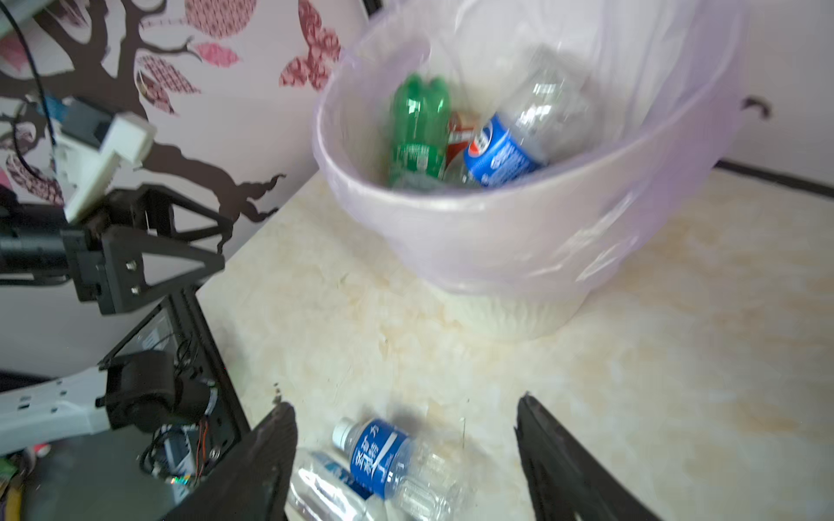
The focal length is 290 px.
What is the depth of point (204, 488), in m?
0.063
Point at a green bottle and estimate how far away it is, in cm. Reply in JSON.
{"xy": [421, 113], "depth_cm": 29.6}
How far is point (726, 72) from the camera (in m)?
0.128
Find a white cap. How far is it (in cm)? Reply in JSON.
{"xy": [345, 424], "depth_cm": 36.0}
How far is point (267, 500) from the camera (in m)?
0.079
